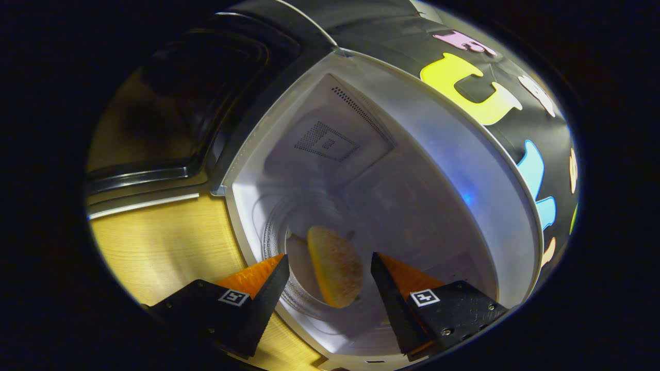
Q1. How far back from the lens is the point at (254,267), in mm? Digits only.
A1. 108

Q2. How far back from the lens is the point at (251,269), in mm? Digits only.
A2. 104

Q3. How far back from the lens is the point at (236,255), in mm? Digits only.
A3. 165

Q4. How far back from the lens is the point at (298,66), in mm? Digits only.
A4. 97

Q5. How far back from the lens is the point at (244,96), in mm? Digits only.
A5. 103

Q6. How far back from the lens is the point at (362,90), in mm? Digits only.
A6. 85

